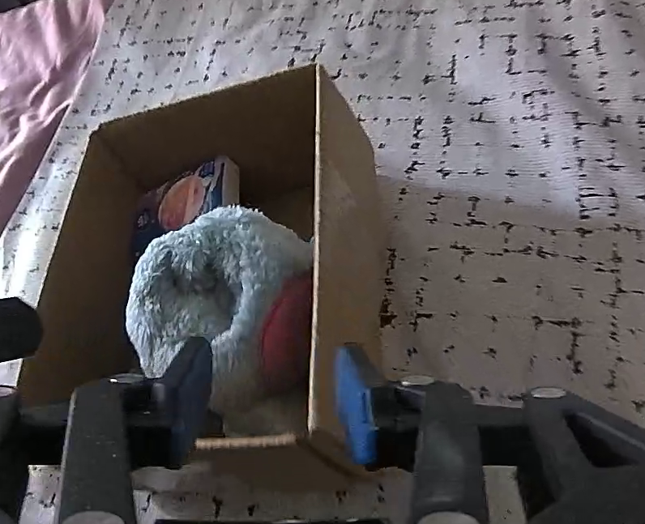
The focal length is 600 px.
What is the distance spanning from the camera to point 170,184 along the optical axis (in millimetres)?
354

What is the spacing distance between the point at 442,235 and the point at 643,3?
9.49 inches

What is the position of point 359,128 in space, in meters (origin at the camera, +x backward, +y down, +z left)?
(-0.319, -0.071, -0.020)

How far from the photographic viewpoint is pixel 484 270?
12.10 inches

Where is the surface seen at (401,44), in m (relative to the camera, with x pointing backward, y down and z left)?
(-0.420, -0.158, -0.060)

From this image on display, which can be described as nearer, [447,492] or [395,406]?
[447,492]

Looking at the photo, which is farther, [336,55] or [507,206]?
[336,55]

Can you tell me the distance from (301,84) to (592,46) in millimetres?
208

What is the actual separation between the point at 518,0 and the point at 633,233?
212 mm

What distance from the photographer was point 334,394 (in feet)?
0.70

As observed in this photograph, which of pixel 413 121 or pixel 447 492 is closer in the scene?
pixel 447 492

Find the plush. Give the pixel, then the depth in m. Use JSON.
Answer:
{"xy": [207, 290], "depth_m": 0.247}

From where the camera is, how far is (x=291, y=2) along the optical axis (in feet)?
1.58

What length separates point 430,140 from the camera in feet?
1.21

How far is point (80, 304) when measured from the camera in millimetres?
301

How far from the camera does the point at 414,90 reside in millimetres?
389

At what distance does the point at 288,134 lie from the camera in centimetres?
33.2

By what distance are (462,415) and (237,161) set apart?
0.29m
